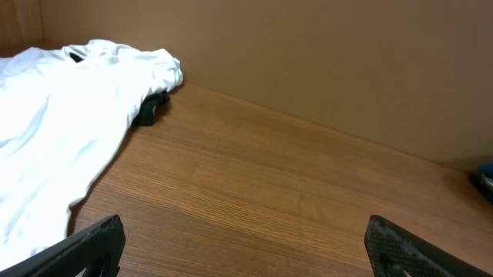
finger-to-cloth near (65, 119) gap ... 0.357 m
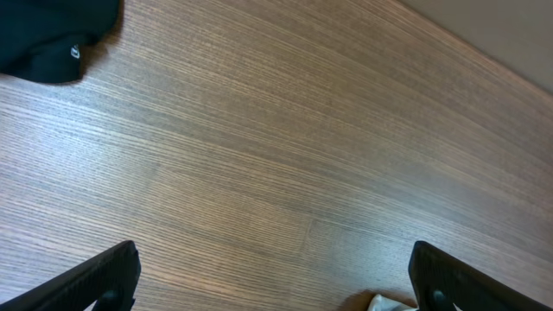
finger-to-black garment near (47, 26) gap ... 0.260 m
